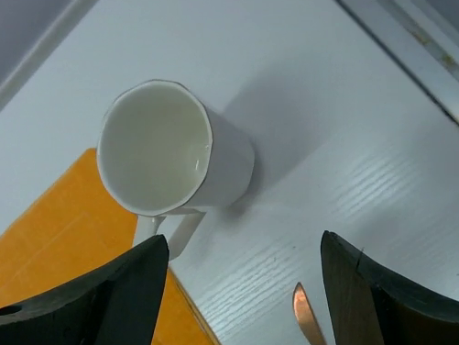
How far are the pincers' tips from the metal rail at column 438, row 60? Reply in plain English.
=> About 24.1 cm.
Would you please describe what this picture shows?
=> A white mug stands on a pale surface beside a flat orange item, with two dark gripper fingers and the tip of a slender, brownish object at the bottom of the view.
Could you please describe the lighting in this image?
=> Rather dim, with soft shadows
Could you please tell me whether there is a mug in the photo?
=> Yes, there is a mug in the photo.
